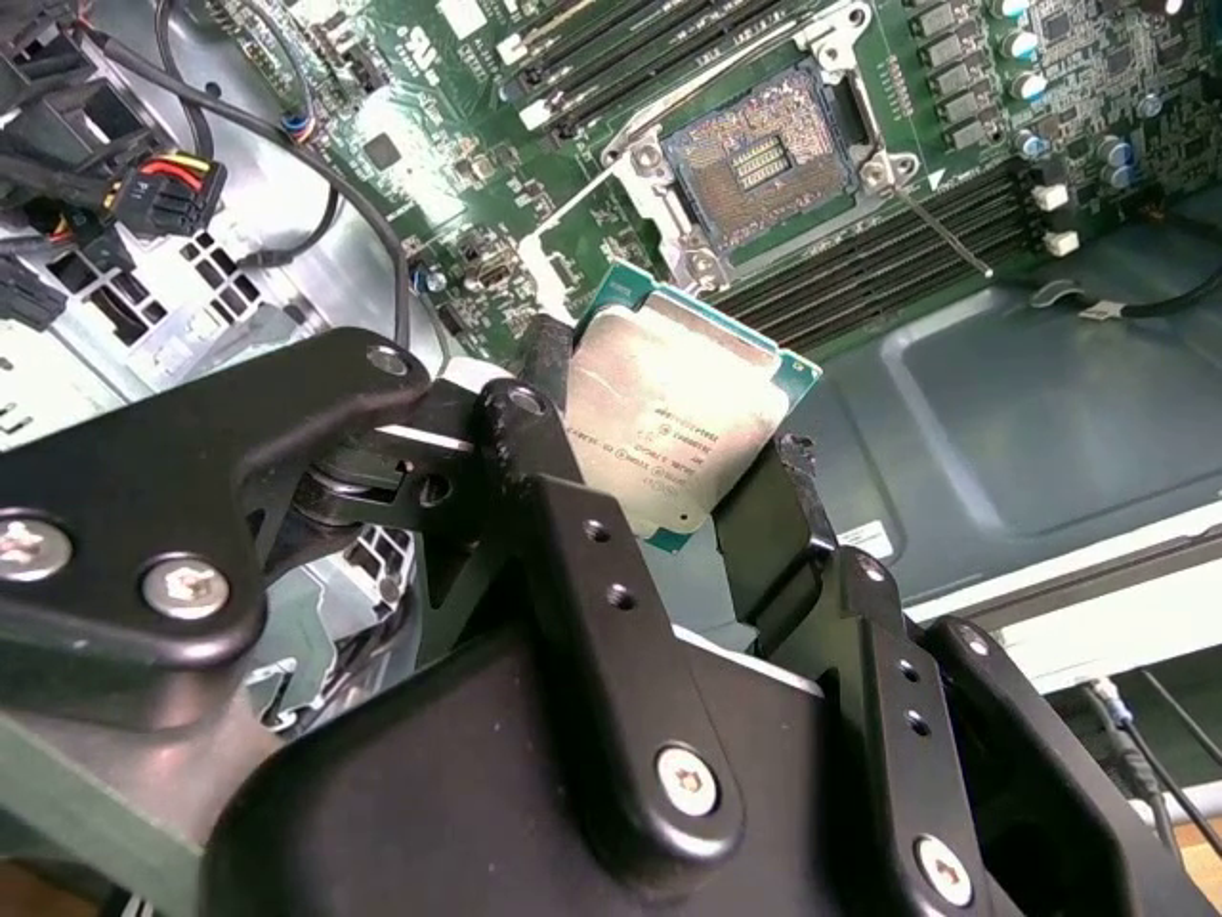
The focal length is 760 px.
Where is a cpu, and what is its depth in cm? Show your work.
Pixel: (678, 430)
Opposite edges: (569, 363), (751, 463)
Size in pixels = √((751 − 569)² + (463 − 363)²) = 208 px
Physical size ≈ 4.2 cm
Distance = focal length × physical size / size in pixels = 760 × 4.2 / 208 = 15.3 cm
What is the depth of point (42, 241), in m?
0.223
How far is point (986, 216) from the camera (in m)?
0.288
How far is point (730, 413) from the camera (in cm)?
14.6
